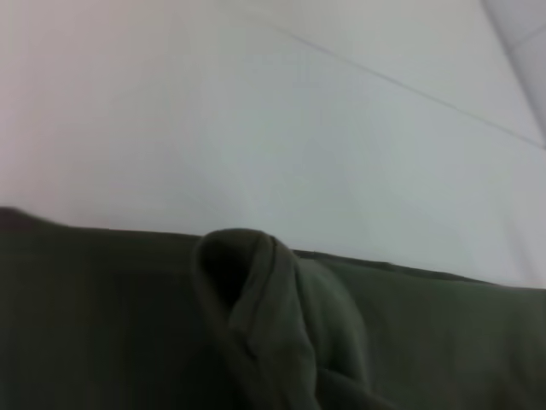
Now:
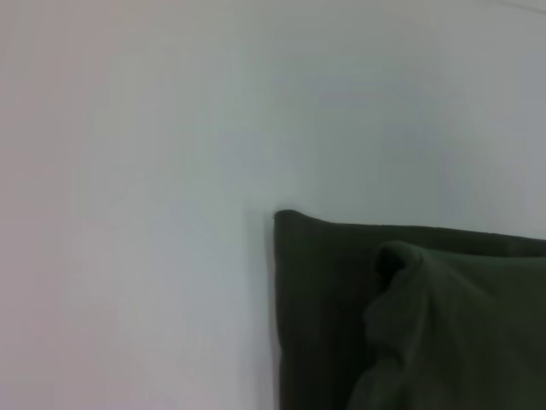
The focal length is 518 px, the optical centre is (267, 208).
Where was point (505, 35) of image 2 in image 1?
[263, 50]
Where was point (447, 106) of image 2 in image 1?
[204, 107]
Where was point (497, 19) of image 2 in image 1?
[257, 34]
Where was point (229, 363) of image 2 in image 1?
out of view
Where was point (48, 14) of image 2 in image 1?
out of view
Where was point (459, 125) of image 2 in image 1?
[215, 127]
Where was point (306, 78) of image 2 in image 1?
[43, 51]
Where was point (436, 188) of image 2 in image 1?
[188, 188]
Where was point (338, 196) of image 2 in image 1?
[72, 188]
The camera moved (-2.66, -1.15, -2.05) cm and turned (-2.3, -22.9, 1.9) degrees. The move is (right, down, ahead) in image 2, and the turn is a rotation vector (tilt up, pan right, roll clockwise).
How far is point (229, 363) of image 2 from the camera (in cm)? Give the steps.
In image 1: out of view, so can't triangulate
Depth by eye ~ 22.0 cm
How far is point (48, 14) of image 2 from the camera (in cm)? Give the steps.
In image 1: out of view, so can't triangulate
Depth by eye ~ 25.5 cm
